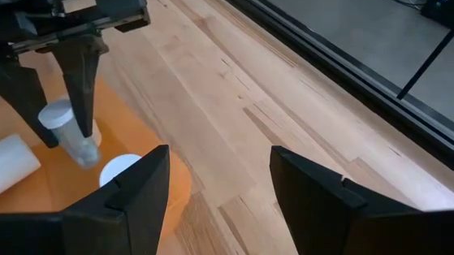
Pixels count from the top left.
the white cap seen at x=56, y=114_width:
2.4 cm
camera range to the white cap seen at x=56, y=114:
19.9 cm
